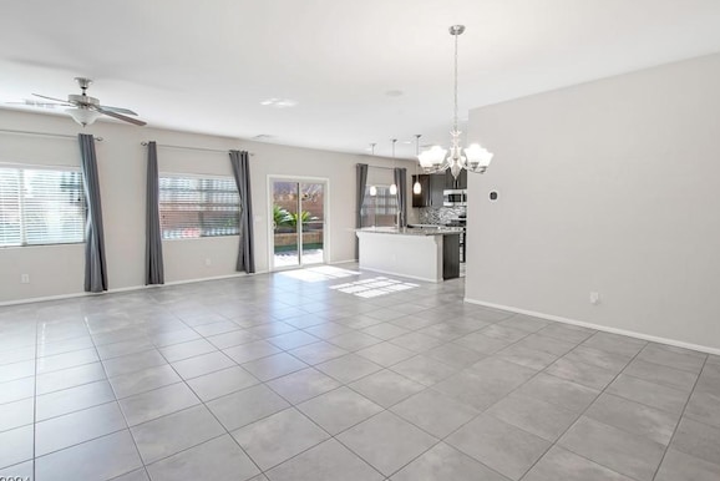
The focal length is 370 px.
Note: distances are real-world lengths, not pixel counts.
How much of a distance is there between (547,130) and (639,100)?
35.4 inches

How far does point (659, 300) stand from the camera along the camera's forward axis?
149 inches

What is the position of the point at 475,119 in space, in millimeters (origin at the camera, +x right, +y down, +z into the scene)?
(1568, -1659, 5026)

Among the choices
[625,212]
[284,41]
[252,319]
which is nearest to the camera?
[284,41]

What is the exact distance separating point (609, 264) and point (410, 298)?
8.66 feet

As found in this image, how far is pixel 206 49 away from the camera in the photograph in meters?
3.15

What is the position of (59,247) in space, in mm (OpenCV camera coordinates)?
(-4566, 97, 5629)

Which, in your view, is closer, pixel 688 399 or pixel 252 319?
pixel 688 399

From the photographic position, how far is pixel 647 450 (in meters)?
2.18

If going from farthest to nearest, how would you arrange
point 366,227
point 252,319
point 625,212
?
point 366,227 > point 252,319 > point 625,212

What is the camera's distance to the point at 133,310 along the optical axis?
505cm

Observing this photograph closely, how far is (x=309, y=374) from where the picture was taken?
10.4ft

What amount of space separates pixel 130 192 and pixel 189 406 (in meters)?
4.84

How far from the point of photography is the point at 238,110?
514cm

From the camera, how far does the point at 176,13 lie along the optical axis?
255cm

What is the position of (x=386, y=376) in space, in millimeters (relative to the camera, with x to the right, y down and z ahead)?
(221, 1124, 3106)

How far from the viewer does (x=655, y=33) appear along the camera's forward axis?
9.49 feet

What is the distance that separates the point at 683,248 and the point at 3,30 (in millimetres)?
6135

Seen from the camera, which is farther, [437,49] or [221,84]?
[221,84]

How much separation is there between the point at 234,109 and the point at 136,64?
5.47 feet

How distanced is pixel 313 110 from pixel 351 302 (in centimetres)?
280

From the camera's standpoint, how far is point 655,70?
362cm

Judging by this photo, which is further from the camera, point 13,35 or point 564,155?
point 564,155
